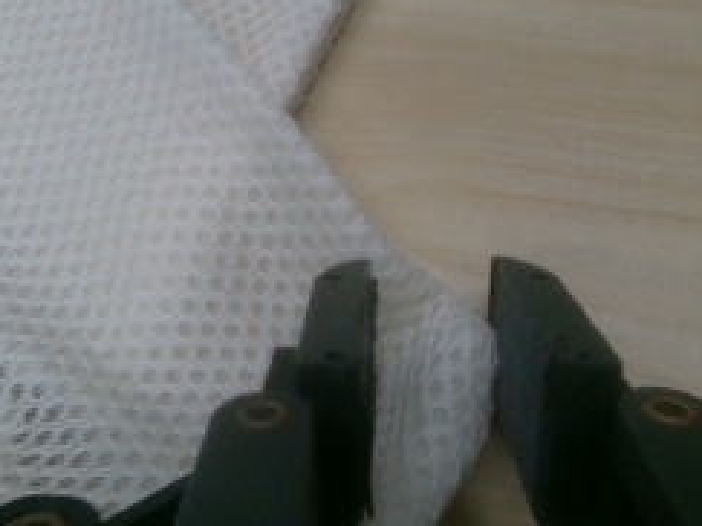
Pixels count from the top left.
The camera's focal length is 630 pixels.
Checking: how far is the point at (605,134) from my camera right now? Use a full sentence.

The point at (605,134) is at a depth of 5.2 inches.

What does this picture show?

A dark two-fingered gripper is at the edge of a pale mesh fabric lying on a light wood-look surface.

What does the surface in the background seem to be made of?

Wood, or a wood-look laminate.

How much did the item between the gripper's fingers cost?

Can't tell from the photo.

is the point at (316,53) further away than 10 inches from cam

No.

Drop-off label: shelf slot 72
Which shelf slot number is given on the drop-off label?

Slot 72.

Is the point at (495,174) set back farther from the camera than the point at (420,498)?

Yes.

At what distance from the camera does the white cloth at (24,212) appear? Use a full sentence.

The estimated depth of the white cloth at (24,212) from the camera is 5.3 inches.

